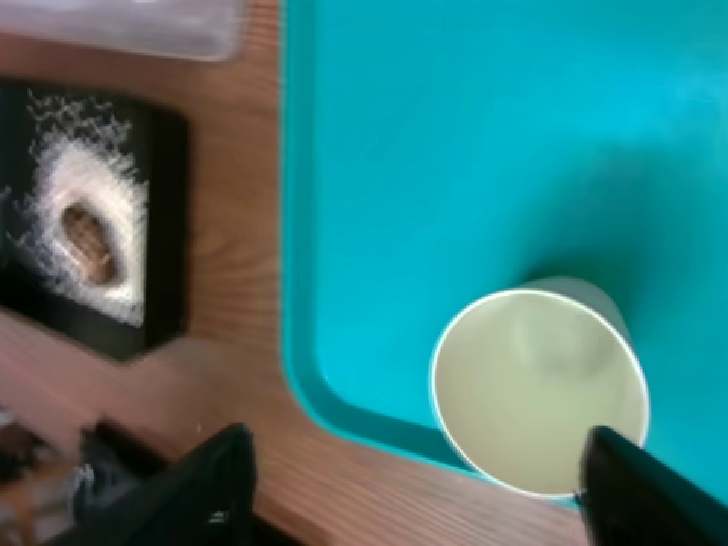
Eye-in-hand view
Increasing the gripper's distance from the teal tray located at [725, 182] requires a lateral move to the left.
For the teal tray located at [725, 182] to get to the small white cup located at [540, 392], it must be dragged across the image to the left.
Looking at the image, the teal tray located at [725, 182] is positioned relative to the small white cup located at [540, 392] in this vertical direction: up.
